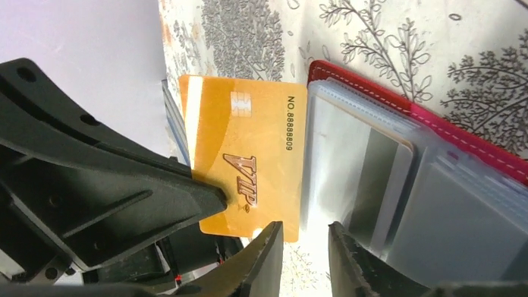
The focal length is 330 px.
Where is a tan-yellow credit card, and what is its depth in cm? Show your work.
Location: (243, 114)
Edge pixels: (190, 155), (302, 163)
Size in the image = sqrt((302 - 190)^2 + (163 - 155)^2) = 112 px
Actual size ≈ 5.3 cm
Distance from the camera = focal length * actual size / size in the image = 330 * 5.3 / 112 = 15.6 cm
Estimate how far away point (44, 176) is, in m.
0.15
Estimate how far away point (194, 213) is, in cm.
16.4
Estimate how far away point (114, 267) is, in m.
0.33
